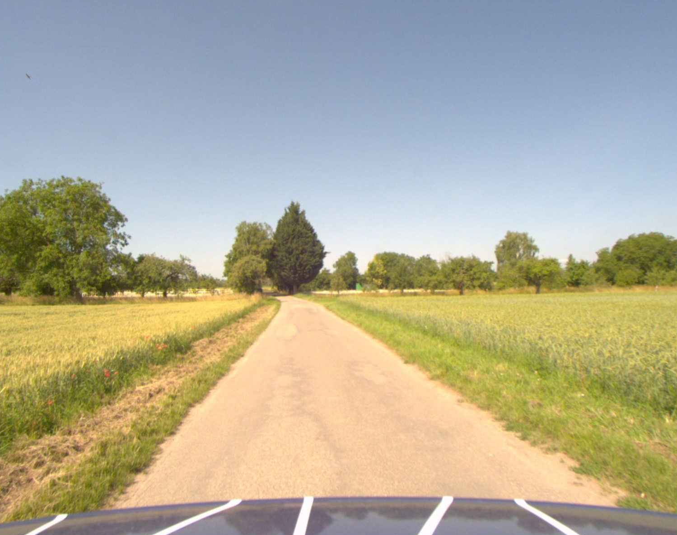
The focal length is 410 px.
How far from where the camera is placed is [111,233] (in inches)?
1778

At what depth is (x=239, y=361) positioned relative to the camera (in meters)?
9.48

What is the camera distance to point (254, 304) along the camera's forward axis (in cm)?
2955

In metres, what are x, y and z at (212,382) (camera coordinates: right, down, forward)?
(-2.27, 2.06, 7.08)

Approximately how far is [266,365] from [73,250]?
1764 inches

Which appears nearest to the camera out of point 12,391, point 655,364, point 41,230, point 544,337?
point 12,391

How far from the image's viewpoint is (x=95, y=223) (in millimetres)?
43659

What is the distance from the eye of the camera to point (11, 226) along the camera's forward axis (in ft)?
131

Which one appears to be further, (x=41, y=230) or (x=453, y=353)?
(x=41, y=230)

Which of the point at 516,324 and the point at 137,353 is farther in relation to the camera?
the point at 516,324

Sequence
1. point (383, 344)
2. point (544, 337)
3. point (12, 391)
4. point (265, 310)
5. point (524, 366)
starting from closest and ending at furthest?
point (12, 391) < point (524, 366) < point (544, 337) < point (383, 344) < point (265, 310)

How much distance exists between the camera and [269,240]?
76.9 m

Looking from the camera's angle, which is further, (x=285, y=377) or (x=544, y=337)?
(x=544, y=337)

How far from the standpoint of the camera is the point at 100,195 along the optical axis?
4841cm

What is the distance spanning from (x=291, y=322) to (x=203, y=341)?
8.24 m

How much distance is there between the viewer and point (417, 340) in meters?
13.0

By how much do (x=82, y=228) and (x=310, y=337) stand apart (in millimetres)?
39378

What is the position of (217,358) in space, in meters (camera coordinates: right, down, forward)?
(-2.97, 2.22, 9.66)

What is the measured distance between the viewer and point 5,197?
5244 cm

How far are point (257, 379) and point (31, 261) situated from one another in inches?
1826

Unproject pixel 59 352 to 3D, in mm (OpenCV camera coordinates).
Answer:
(-6504, 1970, 8978)

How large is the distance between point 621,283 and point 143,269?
2906 inches

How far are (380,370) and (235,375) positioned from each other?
3118 mm
